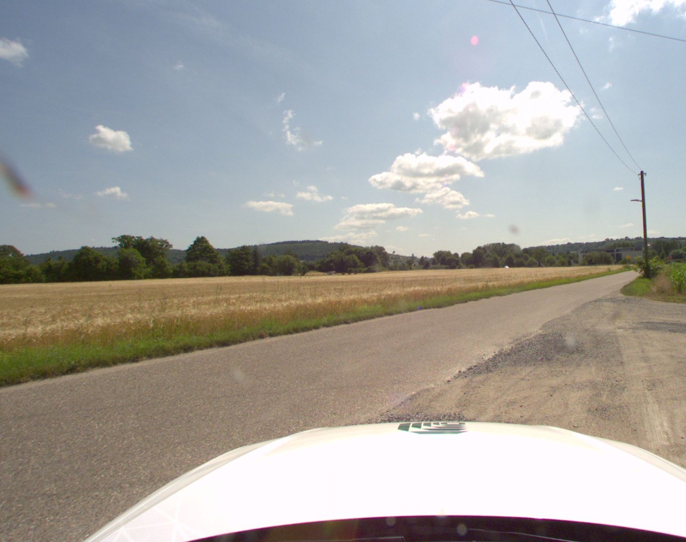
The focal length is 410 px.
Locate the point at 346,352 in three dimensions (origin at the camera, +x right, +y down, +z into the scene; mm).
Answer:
(124, 1381, 7256)

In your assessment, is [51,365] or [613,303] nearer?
[51,365]

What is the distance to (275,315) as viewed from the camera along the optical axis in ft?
37.8

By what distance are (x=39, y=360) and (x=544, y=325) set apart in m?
9.38

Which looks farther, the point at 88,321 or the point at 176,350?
the point at 88,321

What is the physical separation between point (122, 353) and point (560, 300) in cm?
1374

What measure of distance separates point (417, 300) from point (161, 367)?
10923mm

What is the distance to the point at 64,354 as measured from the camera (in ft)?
23.5

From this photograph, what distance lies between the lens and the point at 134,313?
1099cm

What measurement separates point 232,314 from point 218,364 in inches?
147

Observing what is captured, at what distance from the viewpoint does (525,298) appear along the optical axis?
16.1m

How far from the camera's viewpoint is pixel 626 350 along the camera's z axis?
5.97 meters

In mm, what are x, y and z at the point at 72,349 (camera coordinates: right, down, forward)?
(-4084, 1200, 7464)

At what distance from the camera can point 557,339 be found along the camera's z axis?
7.30 meters

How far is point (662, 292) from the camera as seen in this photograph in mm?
13810

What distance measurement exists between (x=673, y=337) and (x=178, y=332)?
10.0m

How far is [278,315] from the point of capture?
11594mm

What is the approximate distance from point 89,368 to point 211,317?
3.40 m

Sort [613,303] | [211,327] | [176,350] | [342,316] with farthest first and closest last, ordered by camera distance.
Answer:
1. [613,303]
2. [342,316]
3. [211,327]
4. [176,350]

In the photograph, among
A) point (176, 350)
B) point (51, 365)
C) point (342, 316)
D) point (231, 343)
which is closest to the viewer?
point (51, 365)

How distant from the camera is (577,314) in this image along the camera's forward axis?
10513 mm

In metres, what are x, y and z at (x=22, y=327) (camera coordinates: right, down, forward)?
(-5.97, 1.07, 9.39)

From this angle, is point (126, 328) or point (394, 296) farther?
point (394, 296)
